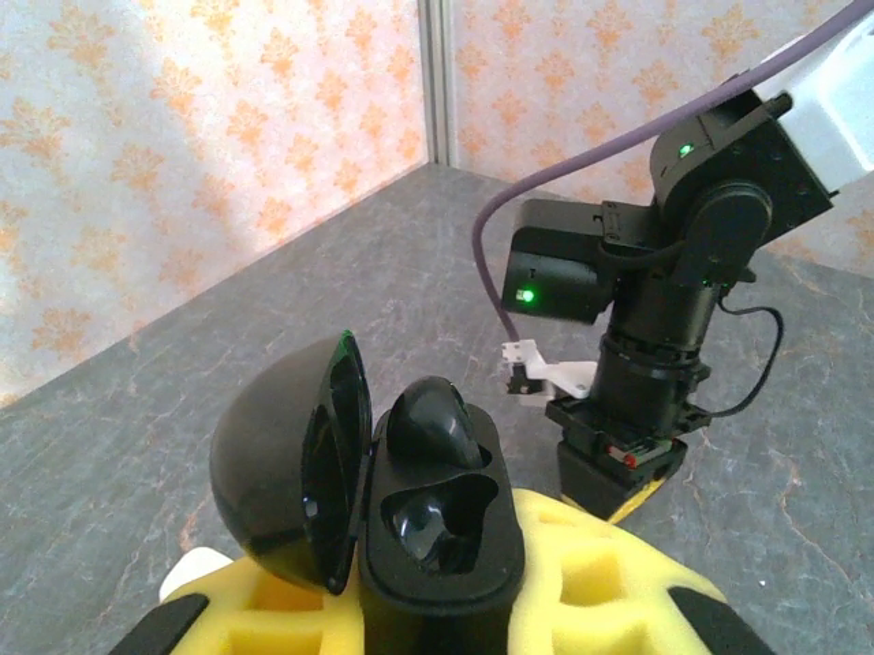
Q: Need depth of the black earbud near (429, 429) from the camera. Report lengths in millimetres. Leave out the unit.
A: 78
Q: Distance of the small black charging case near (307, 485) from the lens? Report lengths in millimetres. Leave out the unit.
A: 59
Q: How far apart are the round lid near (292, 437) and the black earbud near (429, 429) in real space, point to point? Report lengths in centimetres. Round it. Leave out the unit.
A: 2
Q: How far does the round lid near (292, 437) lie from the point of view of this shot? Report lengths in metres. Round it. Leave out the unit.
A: 0.06
